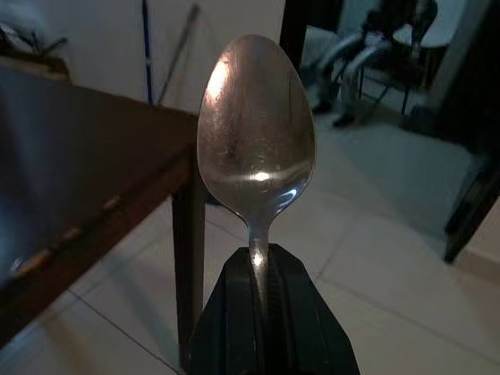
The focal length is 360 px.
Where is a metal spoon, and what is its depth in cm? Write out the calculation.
Position in the image: (256, 133)
Endpoints: (203, 178), (309, 178)
Span in pixels = 309 − 203 = 106 px
Physical span ≈ 3.6 cm
Depth = focal length × physical span / span in pixels = 360 × 3.6 / 106 = 12.2 cm
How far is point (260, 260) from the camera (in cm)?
9.7
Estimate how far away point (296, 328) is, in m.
0.072
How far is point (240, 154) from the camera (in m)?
0.121
